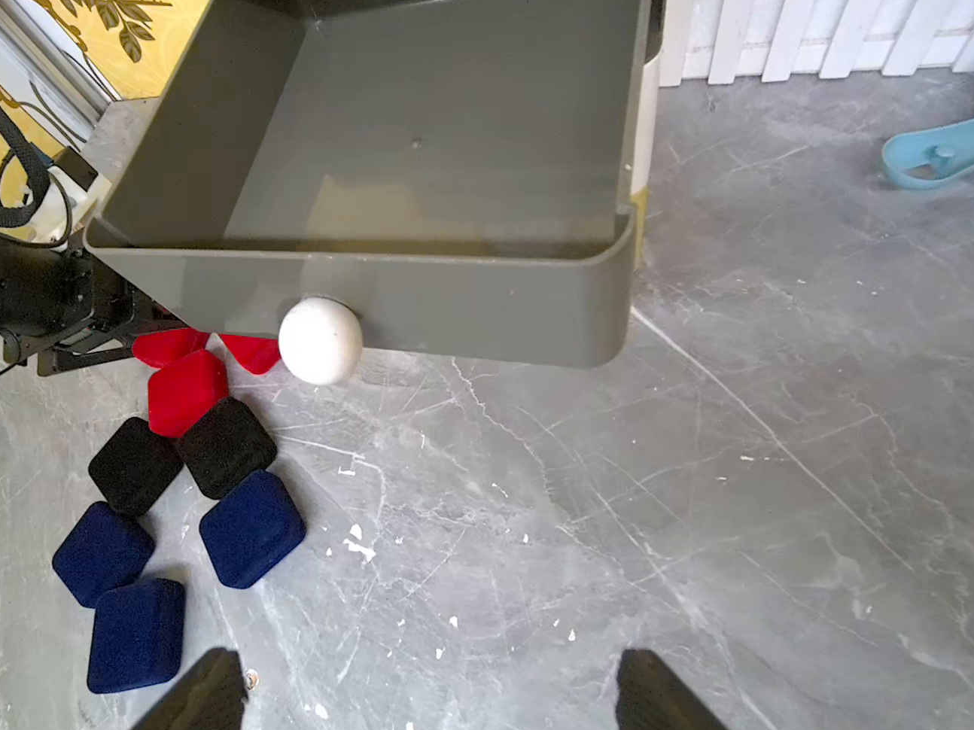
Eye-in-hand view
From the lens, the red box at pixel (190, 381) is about 39.8 cm away.
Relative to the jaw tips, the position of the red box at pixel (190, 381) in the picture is higher.
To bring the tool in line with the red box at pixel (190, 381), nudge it left.
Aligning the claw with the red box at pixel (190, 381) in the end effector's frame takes 18.2 cm left and 8.7 cm down.
